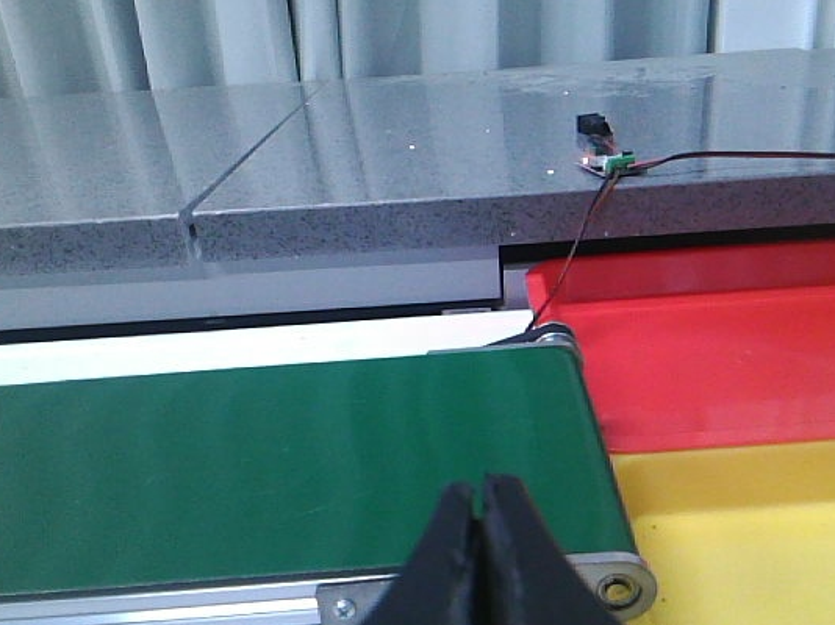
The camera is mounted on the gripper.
Please state the horizontal and vertical adjustment that aligns the gripper's axis with the yellow tray @ (813, 563). Answer: Right by 0.15 m, then down by 0.15 m
In this image, is the red tray @ (716, 347) less than 1 m from the tips of the fingers? Return a boolean. Answer: True
How far is the yellow tray @ (813, 563) beyond where the jaws currently end, along the gripper axis? Answer: Roughly 0.19 m
